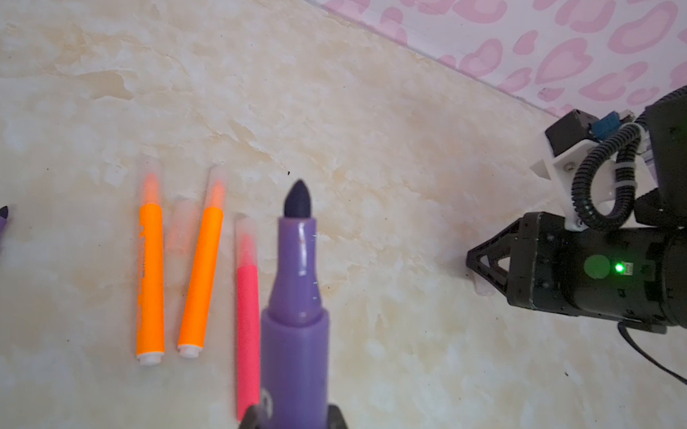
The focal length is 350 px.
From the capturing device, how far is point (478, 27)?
0.544 metres

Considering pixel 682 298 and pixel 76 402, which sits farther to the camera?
pixel 682 298

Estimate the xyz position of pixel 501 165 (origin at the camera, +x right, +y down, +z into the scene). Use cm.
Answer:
(19.8, -5.8, 49.4)

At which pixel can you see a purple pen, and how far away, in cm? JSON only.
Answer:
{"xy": [293, 291], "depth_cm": 6.8}

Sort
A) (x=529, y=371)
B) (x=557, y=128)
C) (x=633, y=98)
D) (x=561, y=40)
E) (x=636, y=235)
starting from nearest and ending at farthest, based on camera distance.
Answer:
(x=636, y=235)
(x=557, y=128)
(x=529, y=371)
(x=561, y=40)
(x=633, y=98)

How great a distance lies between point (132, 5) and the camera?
310 millimetres

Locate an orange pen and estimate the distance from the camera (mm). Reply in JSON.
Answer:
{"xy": [150, 282], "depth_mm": 204}

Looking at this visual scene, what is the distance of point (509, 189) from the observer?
1.565ft

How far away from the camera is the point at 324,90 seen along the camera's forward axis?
387 millimetres

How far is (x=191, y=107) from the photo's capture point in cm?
29.3

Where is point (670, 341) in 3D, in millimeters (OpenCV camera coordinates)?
(395, 148, 498)

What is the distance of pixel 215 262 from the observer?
0.771 ft

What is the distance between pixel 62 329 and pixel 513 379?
360mm

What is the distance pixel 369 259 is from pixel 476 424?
0.488 ft

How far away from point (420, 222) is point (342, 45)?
228mm

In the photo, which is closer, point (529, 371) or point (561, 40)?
point (529, 371)

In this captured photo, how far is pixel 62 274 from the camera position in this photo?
0.191 metres

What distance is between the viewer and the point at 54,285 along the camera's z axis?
0.187 m

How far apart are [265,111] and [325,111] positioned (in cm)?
7.0

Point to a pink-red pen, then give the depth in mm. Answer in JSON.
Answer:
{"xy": [247, 324], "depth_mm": 225}
